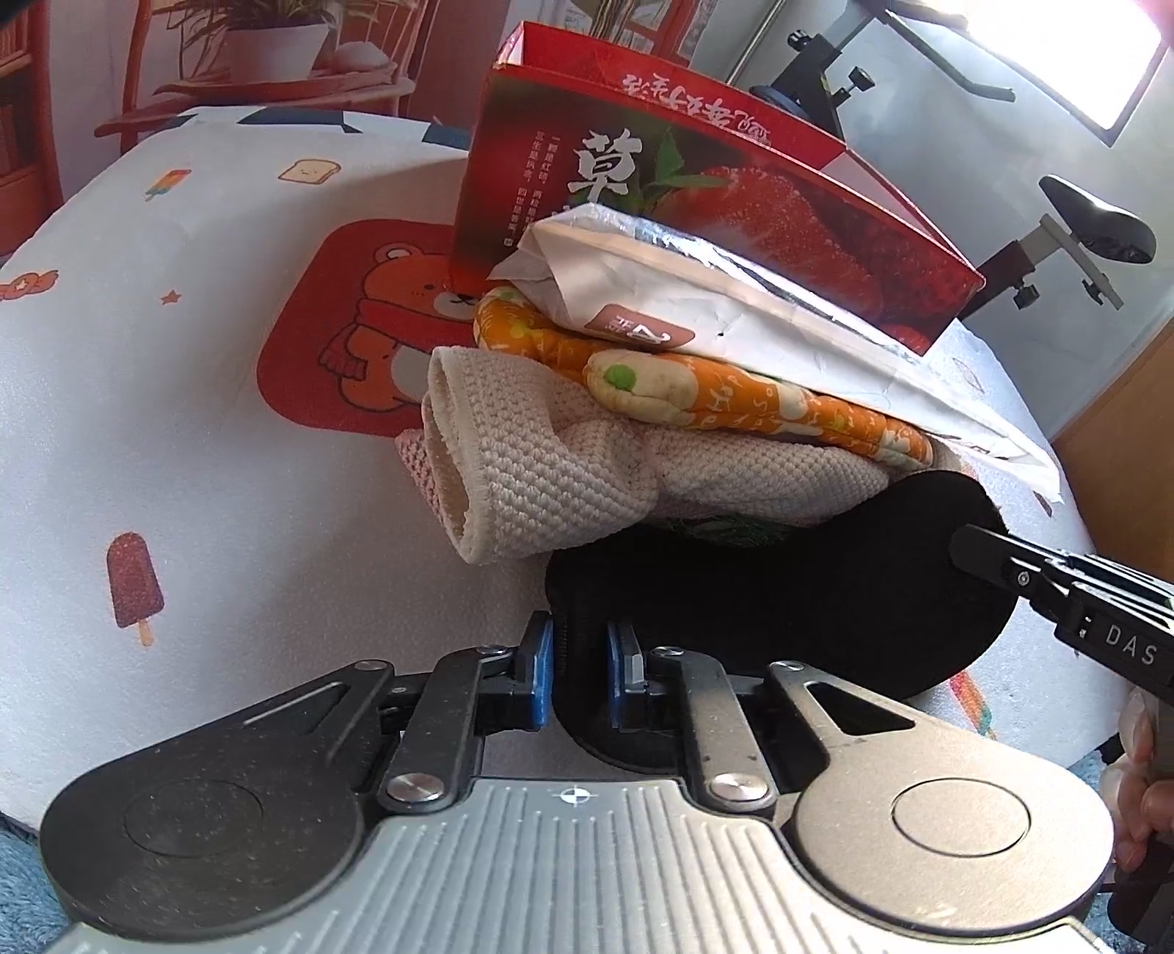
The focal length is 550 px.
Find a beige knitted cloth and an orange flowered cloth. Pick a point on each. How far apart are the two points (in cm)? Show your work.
Beige knitted cloth: pixel (527, 468), depth ~ 14.7 cm
Orange flowered cloth: pixel (658, 389), depth ~ 16.6 cm
Gap across the image ~ 4.6 cm
Depth gap = 16.6 - 14.7 = 1.9 cm
Total distance = sqrt(gap across the image**2 + depth gap**2) = sqrt(4.6**2 + 1.9**2) = 5.0 cm
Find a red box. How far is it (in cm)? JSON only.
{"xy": [580, 117], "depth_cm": 19.9}
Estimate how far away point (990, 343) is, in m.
0.92
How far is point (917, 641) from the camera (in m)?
0.19
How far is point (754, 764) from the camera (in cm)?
6.4
